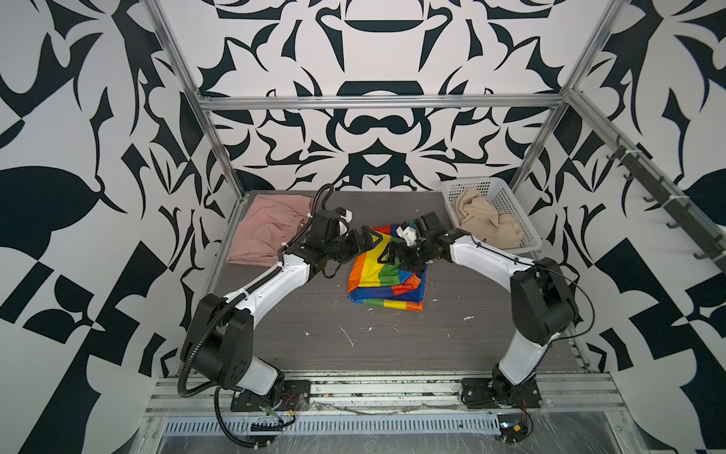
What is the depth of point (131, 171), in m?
0.700
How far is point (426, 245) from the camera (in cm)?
78.2
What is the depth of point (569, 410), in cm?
73.1
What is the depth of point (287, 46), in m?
0.842
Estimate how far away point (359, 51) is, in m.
0.858
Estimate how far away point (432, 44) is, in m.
0.844
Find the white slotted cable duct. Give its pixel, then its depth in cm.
(432, 425), 71.8 cm
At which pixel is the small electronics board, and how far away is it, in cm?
(512, 429), 71.4 cm
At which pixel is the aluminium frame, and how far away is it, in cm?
(430, 396), 76.5 cm
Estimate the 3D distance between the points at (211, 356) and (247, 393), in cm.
40.7
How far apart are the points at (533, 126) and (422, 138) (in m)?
0.405
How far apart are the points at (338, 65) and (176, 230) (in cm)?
71.0
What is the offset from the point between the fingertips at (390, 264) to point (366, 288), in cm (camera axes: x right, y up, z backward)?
-7.4, -7.7, -0.6
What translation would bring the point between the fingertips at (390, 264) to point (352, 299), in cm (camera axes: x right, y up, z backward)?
-11.8, -11.7, -1.8
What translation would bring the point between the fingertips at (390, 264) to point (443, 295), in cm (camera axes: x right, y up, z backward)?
17.8, -10.6, -2.8
